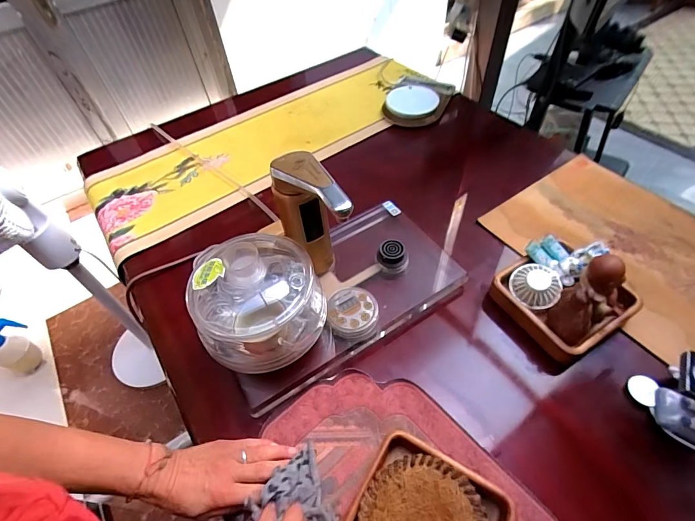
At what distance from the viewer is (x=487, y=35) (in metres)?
1.53

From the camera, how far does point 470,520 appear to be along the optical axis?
36.8 cm

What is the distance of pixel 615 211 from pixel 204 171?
2.654 feet

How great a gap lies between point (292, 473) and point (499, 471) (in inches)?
9.27

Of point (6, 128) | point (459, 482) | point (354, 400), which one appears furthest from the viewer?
point (6, 128)

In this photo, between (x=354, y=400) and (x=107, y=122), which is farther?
(x=107, y=122)

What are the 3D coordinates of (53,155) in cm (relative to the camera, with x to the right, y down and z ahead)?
(-143.3, -51.4, 180.2)

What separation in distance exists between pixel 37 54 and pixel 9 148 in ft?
1.51

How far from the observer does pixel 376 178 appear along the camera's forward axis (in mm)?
785

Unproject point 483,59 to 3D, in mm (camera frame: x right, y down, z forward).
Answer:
(601, -885, 1627)

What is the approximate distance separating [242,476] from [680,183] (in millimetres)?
2288

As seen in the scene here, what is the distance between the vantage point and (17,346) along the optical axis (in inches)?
49.49

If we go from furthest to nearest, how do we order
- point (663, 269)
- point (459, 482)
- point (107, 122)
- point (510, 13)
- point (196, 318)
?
point (107, 122) → point (510, 13) → point (663, 269) → point (196, 318) → point (459, 482)

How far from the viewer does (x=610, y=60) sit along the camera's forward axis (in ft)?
3.98

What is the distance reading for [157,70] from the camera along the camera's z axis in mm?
1915

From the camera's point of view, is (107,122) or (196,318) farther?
(107,122)

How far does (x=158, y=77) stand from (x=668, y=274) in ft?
7.36

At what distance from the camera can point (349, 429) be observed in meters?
0.46

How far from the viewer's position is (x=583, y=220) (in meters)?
0.65

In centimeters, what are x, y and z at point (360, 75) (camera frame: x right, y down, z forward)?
(3.8, -56.7, 112.9)

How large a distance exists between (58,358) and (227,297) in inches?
54.15

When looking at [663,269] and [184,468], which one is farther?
[663,269]

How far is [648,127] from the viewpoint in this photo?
2.07 meters
